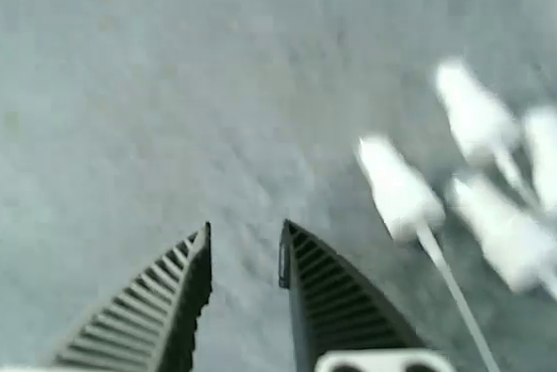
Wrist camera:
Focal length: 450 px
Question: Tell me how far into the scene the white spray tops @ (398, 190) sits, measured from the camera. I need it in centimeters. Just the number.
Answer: 17.8

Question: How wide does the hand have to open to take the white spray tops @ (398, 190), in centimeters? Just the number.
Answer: 2.0

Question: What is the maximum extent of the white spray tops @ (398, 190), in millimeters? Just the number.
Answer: 42

